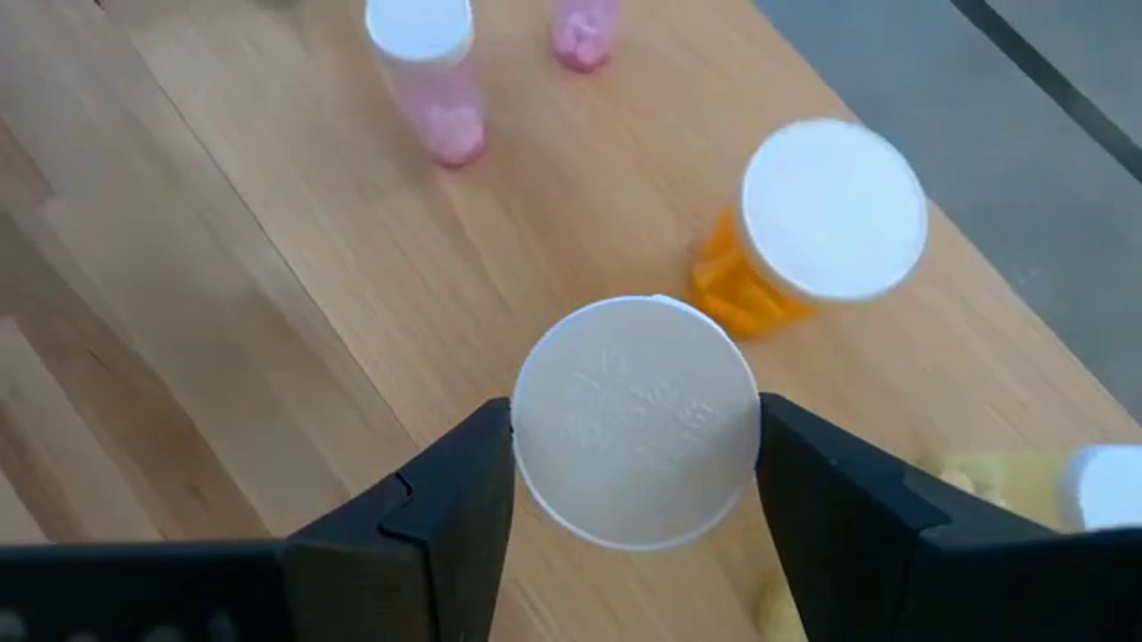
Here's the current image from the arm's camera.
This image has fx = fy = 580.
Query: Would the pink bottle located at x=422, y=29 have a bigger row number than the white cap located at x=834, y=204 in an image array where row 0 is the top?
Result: no
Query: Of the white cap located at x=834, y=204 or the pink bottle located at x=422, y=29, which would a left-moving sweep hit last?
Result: the pink bottle
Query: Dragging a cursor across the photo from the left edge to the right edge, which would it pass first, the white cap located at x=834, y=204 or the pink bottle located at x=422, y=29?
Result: the pink bottle
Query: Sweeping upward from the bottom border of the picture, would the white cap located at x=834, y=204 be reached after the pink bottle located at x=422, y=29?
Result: no
